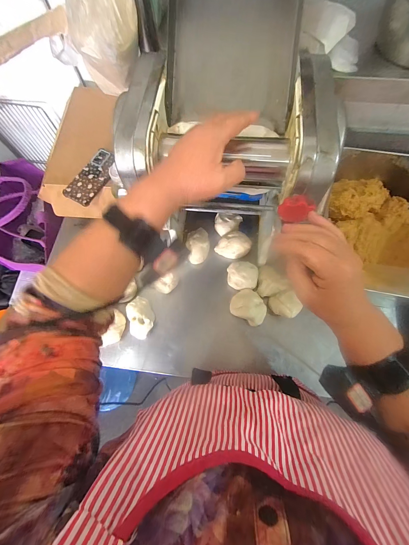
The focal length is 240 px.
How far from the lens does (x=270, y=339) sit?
56.7 cm

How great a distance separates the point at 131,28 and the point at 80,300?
0.389 meters

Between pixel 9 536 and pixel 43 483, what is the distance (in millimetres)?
28

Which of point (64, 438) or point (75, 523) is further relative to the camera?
point (64, 438)

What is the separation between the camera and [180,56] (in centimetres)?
36.4

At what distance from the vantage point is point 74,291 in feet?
0.777

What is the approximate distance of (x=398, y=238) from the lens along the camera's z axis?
1.836 feet

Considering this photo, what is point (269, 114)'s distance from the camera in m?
0.361

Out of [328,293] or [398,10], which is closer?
[328,293]

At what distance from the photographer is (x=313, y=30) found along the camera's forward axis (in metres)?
0.400

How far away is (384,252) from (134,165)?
0.588 meters

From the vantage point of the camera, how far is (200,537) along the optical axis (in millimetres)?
157

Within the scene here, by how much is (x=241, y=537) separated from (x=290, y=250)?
0.771 ft

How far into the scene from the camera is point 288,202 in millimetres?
307

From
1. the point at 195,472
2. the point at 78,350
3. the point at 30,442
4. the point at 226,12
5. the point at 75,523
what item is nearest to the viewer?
the point at 75,523

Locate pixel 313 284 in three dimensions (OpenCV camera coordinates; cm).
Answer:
(11.8, 1.3, 25.6)

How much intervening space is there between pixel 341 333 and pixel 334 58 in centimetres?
47.5

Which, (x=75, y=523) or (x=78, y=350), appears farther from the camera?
(x=78, y=350)

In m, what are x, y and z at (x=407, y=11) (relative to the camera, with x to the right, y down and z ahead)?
(0.315, -0.405, 0.369)

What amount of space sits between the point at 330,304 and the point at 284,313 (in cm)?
29.3

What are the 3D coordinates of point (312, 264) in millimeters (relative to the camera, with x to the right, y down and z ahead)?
(111, -9, 245)

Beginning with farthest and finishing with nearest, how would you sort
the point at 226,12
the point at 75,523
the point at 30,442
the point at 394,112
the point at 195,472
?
the point at 394,112 > the point at 226,12 > the point at 195,472 > the point at 30,442 > the point at 75,523

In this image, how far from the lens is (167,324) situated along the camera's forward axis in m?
0.590
